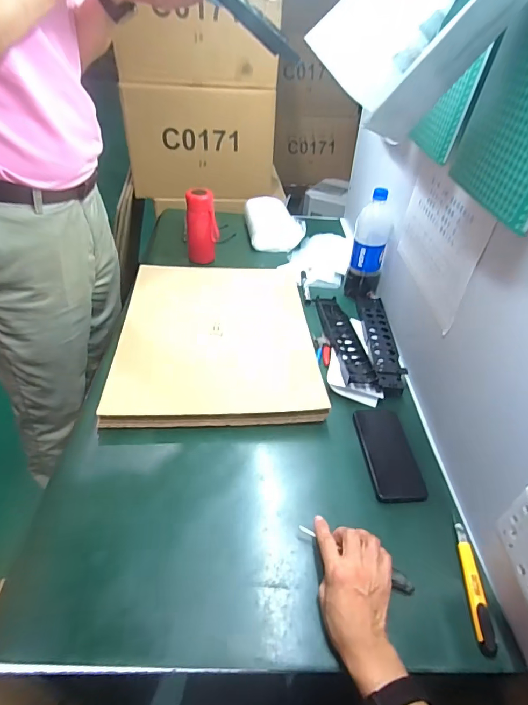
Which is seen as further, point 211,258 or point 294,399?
point 211,258

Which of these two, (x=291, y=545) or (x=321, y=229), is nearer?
(x=291, y=545)

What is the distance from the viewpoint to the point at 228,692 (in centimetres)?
55.3

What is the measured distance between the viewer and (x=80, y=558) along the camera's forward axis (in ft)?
1.589

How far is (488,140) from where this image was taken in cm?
49.8

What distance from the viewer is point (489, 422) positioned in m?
0.540

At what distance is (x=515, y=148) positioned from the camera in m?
0.451

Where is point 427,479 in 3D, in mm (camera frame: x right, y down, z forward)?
(254, 198, 624)

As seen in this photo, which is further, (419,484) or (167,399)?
(167,399)

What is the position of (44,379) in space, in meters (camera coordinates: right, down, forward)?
(-0.464, 0.056, 0.849)

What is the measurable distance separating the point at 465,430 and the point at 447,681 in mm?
378

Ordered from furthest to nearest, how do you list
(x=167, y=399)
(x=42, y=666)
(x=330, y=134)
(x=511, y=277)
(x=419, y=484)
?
(x=330, y=134) → (x=167, y=399) → (x=419, y=484) → (x=511, y=277) → (x=42, y=666)

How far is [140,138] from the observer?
4.211 feet

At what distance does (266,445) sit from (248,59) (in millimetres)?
1167

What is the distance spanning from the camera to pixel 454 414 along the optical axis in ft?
2.057

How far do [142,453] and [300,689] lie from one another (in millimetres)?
382

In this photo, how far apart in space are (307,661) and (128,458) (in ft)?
1.164

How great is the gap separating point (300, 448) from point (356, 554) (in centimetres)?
20.2

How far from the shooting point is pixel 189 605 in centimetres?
47.3

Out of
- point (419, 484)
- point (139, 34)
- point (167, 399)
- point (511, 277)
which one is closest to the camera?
point (511, 277)

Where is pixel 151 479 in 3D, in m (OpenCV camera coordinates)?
(-0.163, 0.184, 0.582)

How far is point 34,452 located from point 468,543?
99.0cm

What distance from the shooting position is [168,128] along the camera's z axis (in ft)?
4.182
